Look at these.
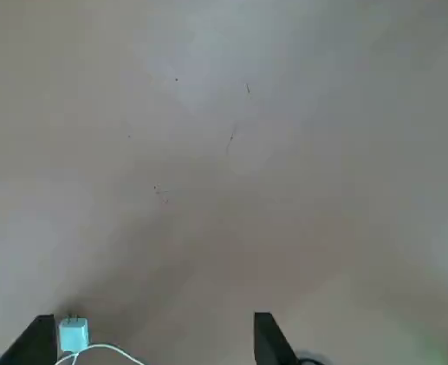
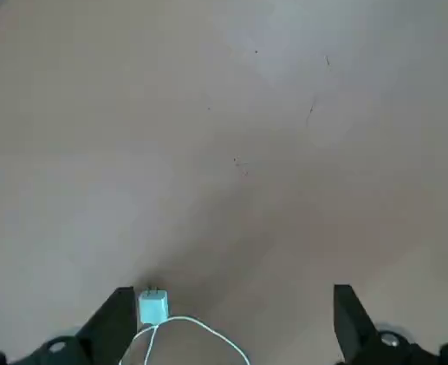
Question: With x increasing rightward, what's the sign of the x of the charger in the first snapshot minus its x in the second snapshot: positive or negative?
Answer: negative

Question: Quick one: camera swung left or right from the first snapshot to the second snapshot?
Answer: left

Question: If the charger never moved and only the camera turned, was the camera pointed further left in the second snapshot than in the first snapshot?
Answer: yes

